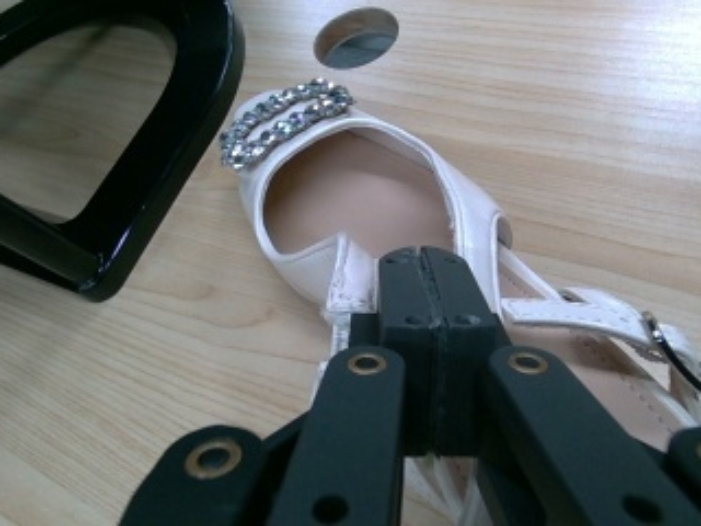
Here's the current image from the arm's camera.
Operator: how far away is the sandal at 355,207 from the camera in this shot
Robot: About 19.3 centimeters
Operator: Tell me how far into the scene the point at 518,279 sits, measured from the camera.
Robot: About 15.0 centimeters
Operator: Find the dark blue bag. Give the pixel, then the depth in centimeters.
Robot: I'd need a view that shows the dark blue bag, and this one doesn't.
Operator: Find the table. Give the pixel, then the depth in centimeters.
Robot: 355,36, 28.2 centimeters
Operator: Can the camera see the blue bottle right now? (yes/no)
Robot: No
